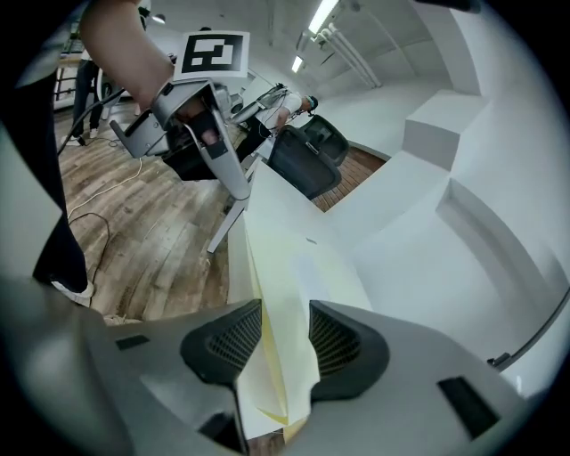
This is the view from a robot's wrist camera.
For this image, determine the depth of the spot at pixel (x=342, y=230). From the lens, the spot at pixel (x=342, y=230) is about 78.7 centimeters away.
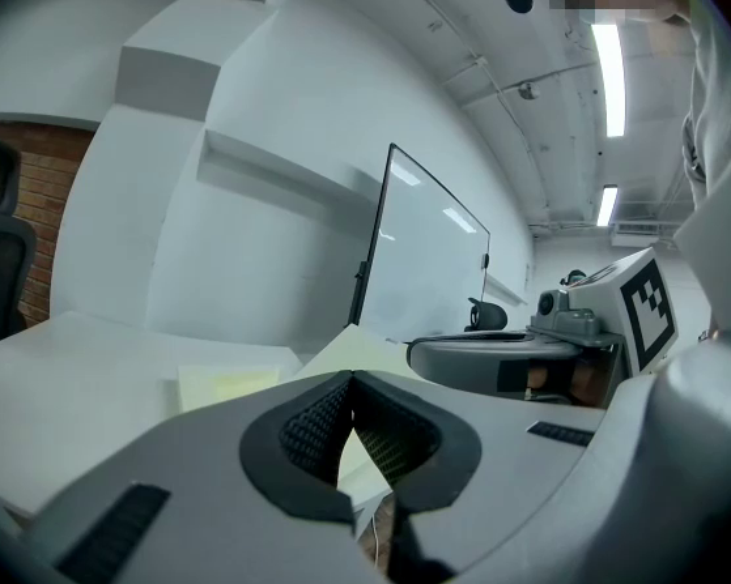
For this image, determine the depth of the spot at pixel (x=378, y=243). From the lens, the spot at pixel (x=378, y=243) is about 75.3 centimeters away.
